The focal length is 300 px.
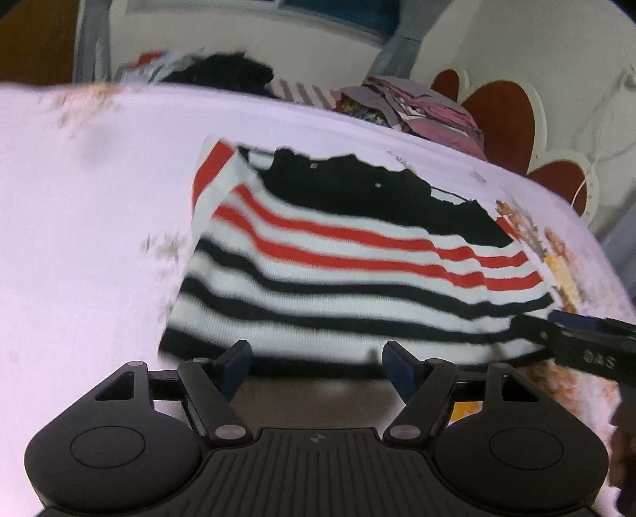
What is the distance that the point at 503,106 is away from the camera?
112.7 centimetres

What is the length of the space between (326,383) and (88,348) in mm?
150

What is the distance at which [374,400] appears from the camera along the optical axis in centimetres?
17.8

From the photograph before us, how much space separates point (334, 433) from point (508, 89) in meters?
1.715

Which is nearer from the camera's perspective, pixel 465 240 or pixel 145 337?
pixel 145 337

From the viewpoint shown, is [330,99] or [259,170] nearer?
[259,170]

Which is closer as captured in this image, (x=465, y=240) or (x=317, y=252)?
(x=317, y=252)

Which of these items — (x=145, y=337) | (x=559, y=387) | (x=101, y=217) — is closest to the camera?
(x=145, y=337)

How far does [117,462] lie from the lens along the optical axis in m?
0.042

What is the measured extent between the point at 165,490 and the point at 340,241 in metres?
0.222

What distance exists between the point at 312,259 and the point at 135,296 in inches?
5.12

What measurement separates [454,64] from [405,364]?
7.003 feet

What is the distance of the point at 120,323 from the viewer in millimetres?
152

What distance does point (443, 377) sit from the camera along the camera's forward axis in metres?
0.086

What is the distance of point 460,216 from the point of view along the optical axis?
1.211 feet

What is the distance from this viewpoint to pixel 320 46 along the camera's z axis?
1.404m

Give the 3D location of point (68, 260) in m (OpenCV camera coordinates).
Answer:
(-0.178, -0.010, 0.156)

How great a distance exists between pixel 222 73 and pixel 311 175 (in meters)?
0.965

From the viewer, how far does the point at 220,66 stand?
91.1 cm

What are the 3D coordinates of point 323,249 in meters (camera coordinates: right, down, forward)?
(0.004, -0.020, 0.233)

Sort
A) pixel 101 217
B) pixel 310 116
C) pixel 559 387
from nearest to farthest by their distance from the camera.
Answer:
pixel 101 217
pixel 559 387
pixel 310 116

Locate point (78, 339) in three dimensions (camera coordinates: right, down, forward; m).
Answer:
(-0.146, 0.039, 0.134)

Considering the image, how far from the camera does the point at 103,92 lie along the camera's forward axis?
31.9 centimetres
